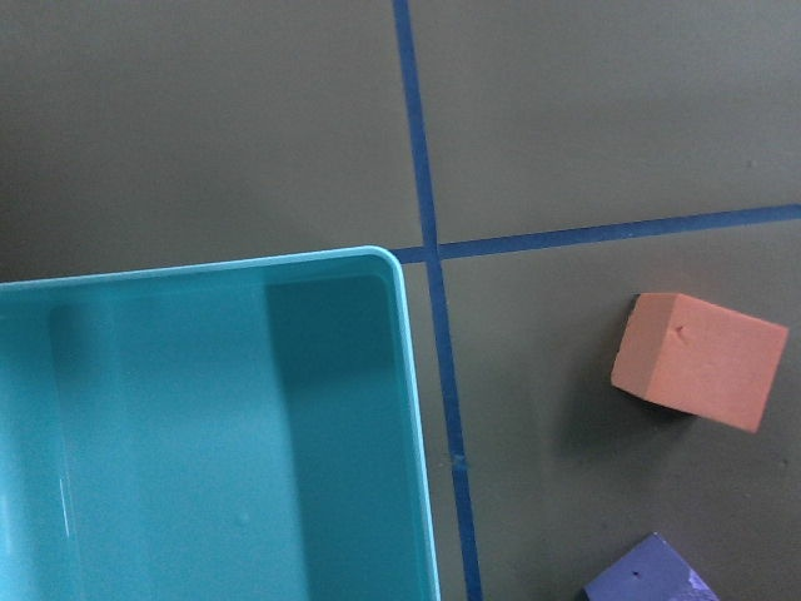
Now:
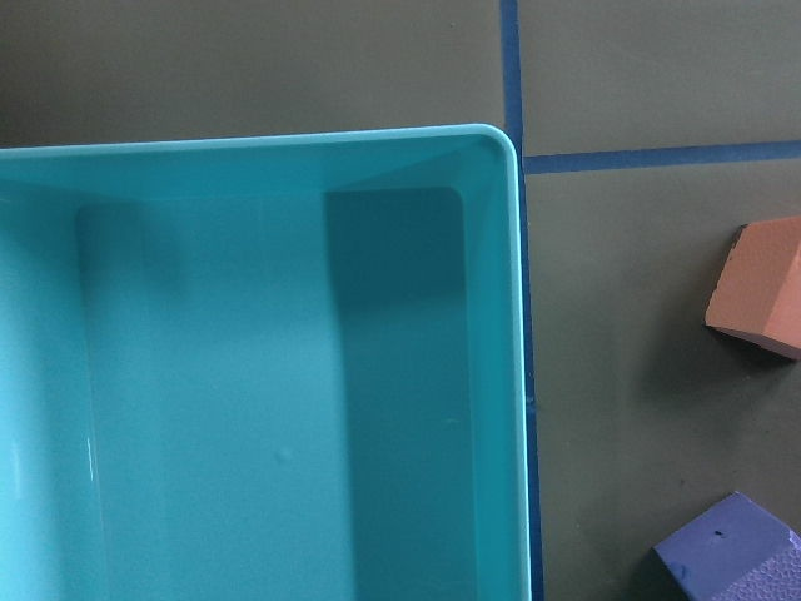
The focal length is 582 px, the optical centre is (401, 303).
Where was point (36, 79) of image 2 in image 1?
[15, 202]
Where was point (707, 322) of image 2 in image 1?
[612, 382]
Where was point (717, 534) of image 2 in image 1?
[635, 574]
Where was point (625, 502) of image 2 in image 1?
[553, 548]
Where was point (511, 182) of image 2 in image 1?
[399, 290]
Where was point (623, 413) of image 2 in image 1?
[546, 467]
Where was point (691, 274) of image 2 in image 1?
[596, 339]
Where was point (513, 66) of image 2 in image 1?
[425, 167]
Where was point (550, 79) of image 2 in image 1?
[458, 176]
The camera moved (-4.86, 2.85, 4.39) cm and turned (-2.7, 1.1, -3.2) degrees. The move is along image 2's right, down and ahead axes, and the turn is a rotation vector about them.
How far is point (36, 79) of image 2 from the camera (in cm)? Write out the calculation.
In image 1: (15, 202)
Lens distortion: small
Corrected for the turn = (15, 202) rotated by (2.7, -1.1, 3.2) degrees = (2, 150)
Disparity in y = 150 − 79 = 71 px
Pixels from centre = 150 − 303 = -153 px
Depth = (focal length × move down − pixels from centre × move ahead) ÷ disparity = (582 × 2.85 − (-153) × 4.39) ÷ 71 = (1658.7 − (-671.67)) ÷ 71 = 2330.37 ÷ 71 = 32.8 cm
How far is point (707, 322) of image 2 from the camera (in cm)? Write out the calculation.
In image 1: (612, 382)
Lens distortion: small
Corrected for the turn = (612, 382) rotated by (2.7, -1.1, 3.2) degrees = (594, 365)
Disparity in x = 594 − 707 = -113 px
Pixels from centre = 594 − 401 = 193 px
Depth = (focal length × move right − pixels from centre × move ahead) ÷ disparity = (582 × (-4.86) − 193 × 4.39) ÷ (-113) = (-2828.52 − 847.27) ÷ (-113) = -3675.79 ÷ (-113) = 32.5 cm
